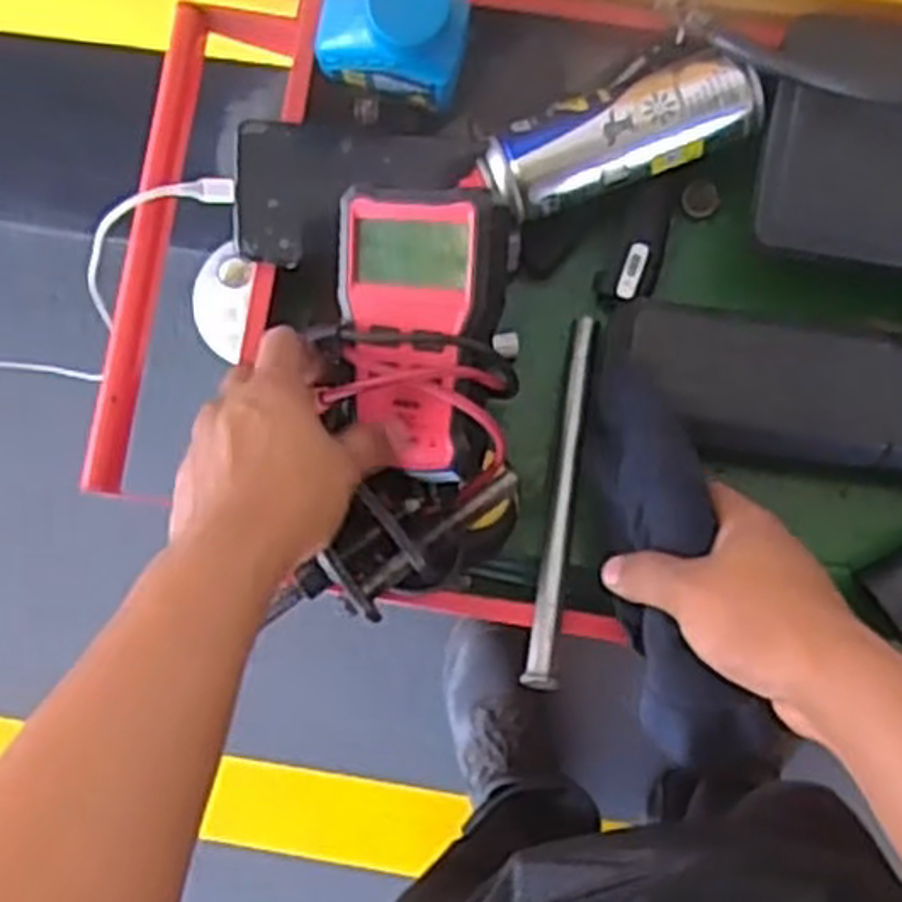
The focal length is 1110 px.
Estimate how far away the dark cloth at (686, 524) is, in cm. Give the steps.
Edges: (608, 365), (735, 771)
Actual span: about 21.1 cm
Apparent span = sqrt((735 - 608)^2 + (771 - 365)^2) = 425 px
Distance = focal length * actual span / apparent span = 1110 * 21.1 / 425 = 55.1 cm
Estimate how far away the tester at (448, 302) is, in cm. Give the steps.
Edges: (435, 191), (416, 473)
Actual span: about 14.4 cm
Apparent span = sqrt((435 - 416)^2 + (473 - 191)^2) = 283 px
Distance = focal length * actual span / apparent span = 1110 * 14.4 / 283 = 56.5 cm
